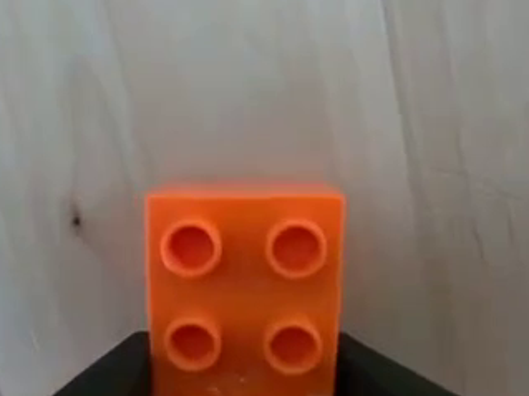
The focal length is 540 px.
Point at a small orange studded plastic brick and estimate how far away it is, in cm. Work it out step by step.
Position in the image: (244, 244)
Endpoints: (153, 363), (334, 363)
Apparent span = 334 - 153 = 181 px
Physical span ≈ 2.9 cm
Depth = focal length · physical span / apparent span = 540 · 2.9 / 181 = 8.7 cm
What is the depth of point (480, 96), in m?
0.09
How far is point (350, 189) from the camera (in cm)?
9.7
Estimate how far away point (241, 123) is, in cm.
9.7
